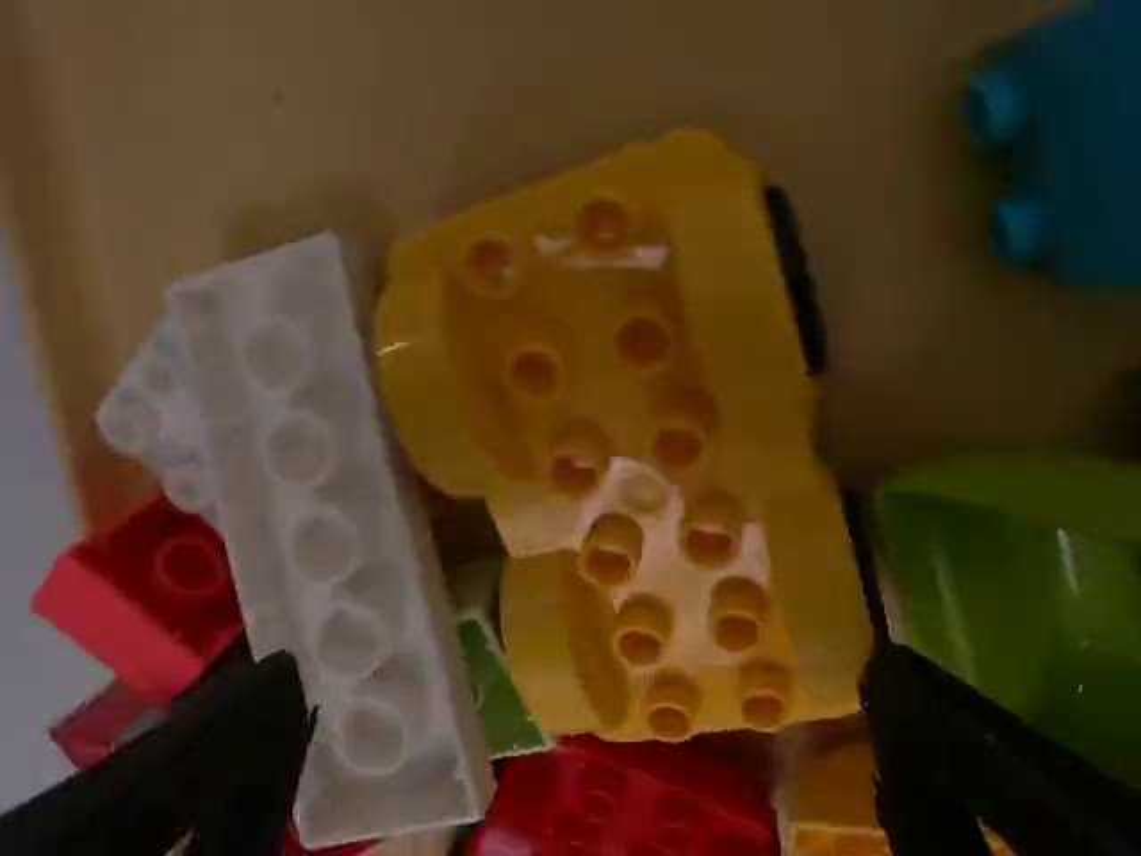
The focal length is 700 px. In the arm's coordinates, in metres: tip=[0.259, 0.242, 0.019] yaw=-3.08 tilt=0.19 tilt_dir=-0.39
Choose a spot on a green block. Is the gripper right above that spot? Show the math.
Green block: pixel (494, 685)
Where the gripper would land: (607, 612)
Error right in the image ≈ -0.019 m
Error up in the image ≈ -0.015 m
Image right, in the arm's axes = (cos(yaw), sin(yaw)) = (cos(-3.08), sin(-3.08)) = (-0.998, -0.062)
Image up, in the arm's axes = (-sin(yaw), cos(yaw)) = (0.062, -0.998)
Move = error right · image right + error up · image up = -0.019 · (-0.998, -0.062) + (-0.015) · (0.062, -0.998) = (0.018, 0.016) m
New position = tip + move = (0.259, 0.242) + (0.018, 0.016) = (0.277, 0.258) m
Distance to move = √(0.018² + 0.016²) = 0.024 m
Lined up (within 0.02 m)? 0.024 ≥ 0.02, so no
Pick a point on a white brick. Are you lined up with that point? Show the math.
White brick: pixel (325, 544)
Where the gripper would land: (607, 612)
Error right in the image ≈ -0.048 m
Error up in the image ≈ 0.007 m
Image right, in the arm's axes = (cos(yaw), sin(yaw)) = (cos(-3.08), sin(-3.08)) = (-0.998, -0.062)
Image up, in the arm's axes = (-sin(yaw), cos(yaw)) = (0.062, -0.998)
Move = error right · image right + error up · image up = -0.048 · (-0.998, -0.062) + 0.007 · (0.062, -0.998) = (0.048, -0.004) m
New position = tip + move = (0.259, 0.242) + (0.048, -0.004) = (0.307, 0.238) m
Distance to move = √(0.048² + (-0.004)²) = 0.048 m
Lined up (within 0.02 m)? 0.048 ≥ 0.02, so no
